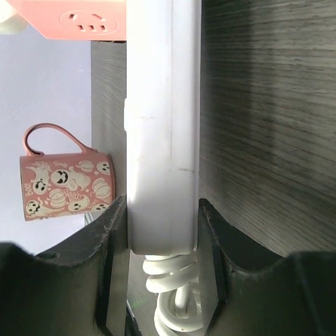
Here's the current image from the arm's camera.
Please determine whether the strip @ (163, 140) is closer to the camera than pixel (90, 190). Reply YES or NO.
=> YES
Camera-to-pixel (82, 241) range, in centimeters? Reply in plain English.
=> 8.9cm.
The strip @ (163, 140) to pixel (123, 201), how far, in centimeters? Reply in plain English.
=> About 3.4cm apart.
